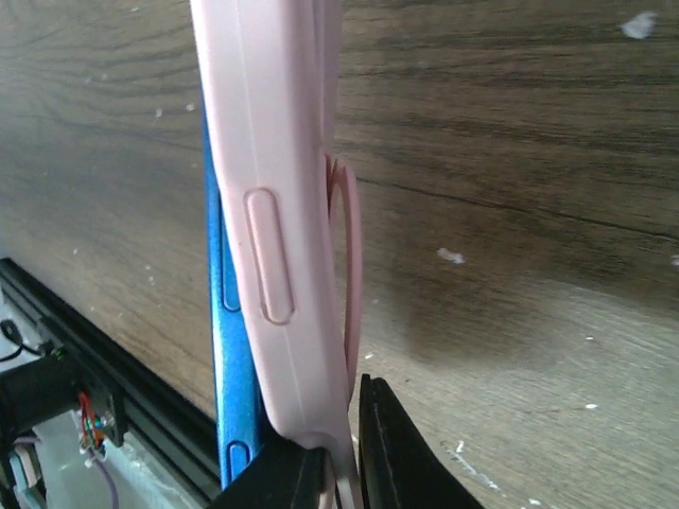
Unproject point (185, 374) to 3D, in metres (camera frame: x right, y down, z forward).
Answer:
(-0.108, 0.085, 0.292)

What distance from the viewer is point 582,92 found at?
0.11 metres

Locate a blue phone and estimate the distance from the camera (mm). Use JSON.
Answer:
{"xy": [227, 349], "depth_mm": 62}

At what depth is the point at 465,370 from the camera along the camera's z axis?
5.82 inches

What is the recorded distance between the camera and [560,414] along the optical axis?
0.425 ft

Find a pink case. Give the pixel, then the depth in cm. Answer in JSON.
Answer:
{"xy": [271, 211], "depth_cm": 5.1}

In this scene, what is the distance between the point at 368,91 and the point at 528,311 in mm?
92

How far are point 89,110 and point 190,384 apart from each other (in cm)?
21.0

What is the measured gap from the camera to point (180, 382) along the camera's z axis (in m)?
0.30

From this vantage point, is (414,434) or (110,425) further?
(110,425)

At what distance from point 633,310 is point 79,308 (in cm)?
45.1

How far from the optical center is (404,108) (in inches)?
5.53

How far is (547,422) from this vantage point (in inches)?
5.22

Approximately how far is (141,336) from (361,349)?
0.730 feet

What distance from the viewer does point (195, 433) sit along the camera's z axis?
0.997 ft

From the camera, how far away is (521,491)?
144mm

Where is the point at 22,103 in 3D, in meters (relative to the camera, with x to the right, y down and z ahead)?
(-0.294, -0.141, 0.382)

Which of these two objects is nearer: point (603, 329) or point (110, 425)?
point (603, 329)

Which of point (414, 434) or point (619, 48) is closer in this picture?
point (414, 434)
